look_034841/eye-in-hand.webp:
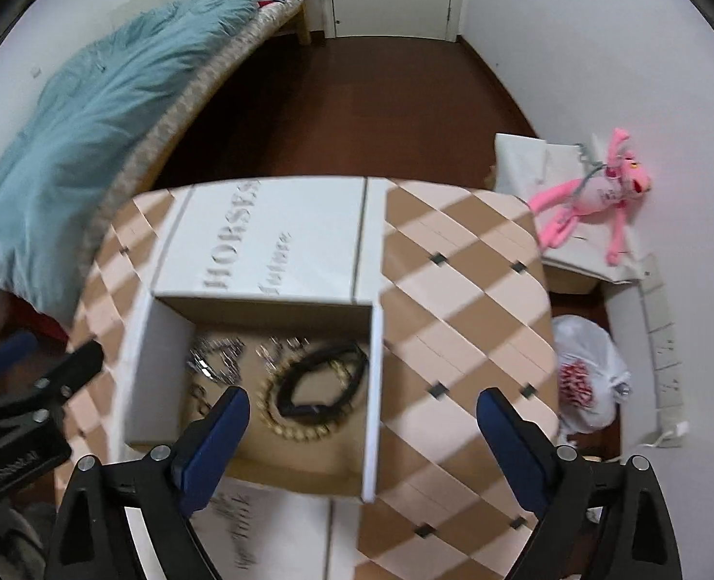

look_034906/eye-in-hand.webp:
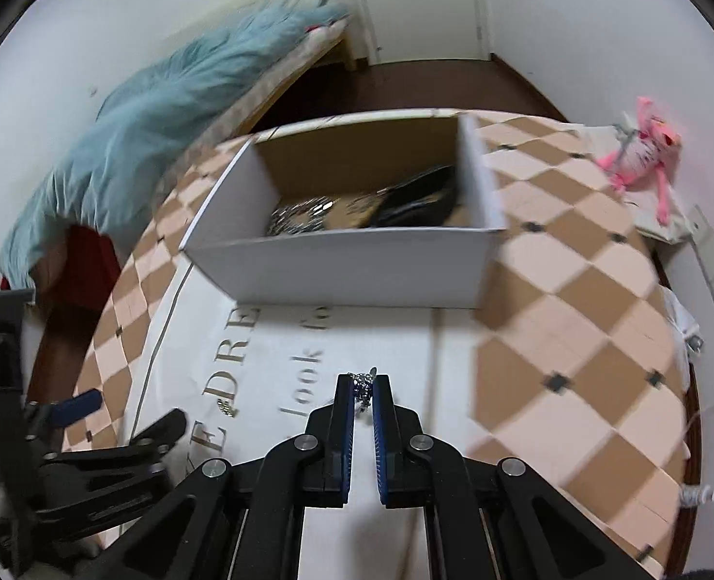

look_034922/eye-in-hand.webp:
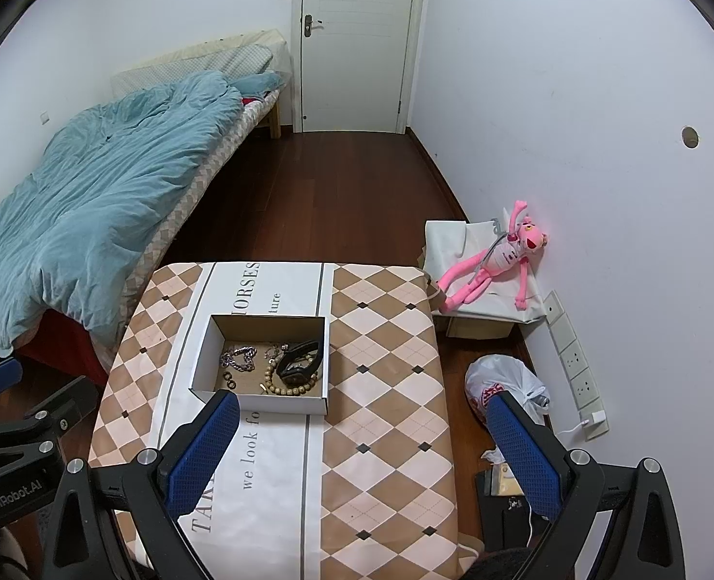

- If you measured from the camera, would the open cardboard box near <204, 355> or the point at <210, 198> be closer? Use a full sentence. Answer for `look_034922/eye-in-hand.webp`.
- Looking at the open cardboard box near <204, 355> and the point at <210, 198>, what sits nearer the lens is the open cardboard box near <204, 355>.
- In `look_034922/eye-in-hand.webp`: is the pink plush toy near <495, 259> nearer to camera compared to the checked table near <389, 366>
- nope
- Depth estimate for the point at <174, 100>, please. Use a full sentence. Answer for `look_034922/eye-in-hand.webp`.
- The estimated depth of the point at <174, 100> from the camera is 126.7 centimetres.
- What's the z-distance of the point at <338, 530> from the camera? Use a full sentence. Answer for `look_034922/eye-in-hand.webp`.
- Along the camera's viewing axis, the point at <338, 530> is 27.6 centimetres out.
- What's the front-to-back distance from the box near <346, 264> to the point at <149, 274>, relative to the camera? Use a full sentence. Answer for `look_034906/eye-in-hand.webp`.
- The point at <149, 274> is more remote from the camera than the box near <346, 264> by 11.7 centimetres.
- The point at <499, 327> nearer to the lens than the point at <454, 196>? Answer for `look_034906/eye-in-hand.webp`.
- yep
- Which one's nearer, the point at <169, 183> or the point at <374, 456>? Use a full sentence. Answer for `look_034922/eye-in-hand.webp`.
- Between the point at <169, 183> and the point at <374, 456>, the lens is nearest to the point at <374, 456>.
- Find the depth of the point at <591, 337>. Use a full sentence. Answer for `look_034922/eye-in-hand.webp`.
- The camera is separated from the point at <591, 337> by 57.6 centimetres.
